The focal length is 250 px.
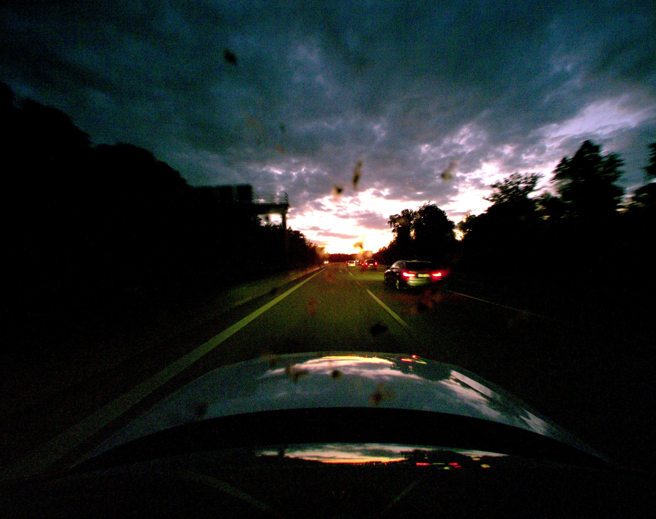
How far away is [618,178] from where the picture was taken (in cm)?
6458

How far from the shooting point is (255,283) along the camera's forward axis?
416 inches

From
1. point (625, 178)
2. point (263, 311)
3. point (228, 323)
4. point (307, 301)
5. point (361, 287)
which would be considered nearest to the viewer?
point (228, 323)

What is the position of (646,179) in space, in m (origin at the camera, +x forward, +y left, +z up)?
(53.36, -68.24, 16.88)

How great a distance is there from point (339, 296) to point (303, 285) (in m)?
4.72

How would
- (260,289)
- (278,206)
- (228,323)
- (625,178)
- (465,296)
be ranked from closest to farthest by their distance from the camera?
(228,323) → (465,296) → (260,289) → (278,206) → (625,178)

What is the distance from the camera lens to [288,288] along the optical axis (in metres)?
12.9

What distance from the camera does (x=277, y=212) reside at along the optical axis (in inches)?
918

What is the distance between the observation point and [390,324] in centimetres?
550

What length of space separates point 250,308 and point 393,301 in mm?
4664

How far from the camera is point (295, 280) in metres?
17.4

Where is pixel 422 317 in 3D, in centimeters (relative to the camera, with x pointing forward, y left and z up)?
(610, -224, -145)

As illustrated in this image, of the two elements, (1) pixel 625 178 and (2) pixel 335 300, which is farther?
(1) pixel 625 178

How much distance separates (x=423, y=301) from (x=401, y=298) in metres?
0.84

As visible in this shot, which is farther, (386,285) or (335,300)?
(386,285)

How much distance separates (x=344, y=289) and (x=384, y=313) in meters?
5.42

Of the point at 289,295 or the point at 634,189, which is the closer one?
the point at 289,295

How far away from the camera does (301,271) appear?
2427 centimetres

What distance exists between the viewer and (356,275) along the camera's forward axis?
22.5 meters

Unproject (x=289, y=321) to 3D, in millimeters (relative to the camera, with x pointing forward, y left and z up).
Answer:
(5837, 1031, -1490)

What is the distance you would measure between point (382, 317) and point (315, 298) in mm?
3786

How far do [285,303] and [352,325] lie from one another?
11.4ft

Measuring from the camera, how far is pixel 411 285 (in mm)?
9795
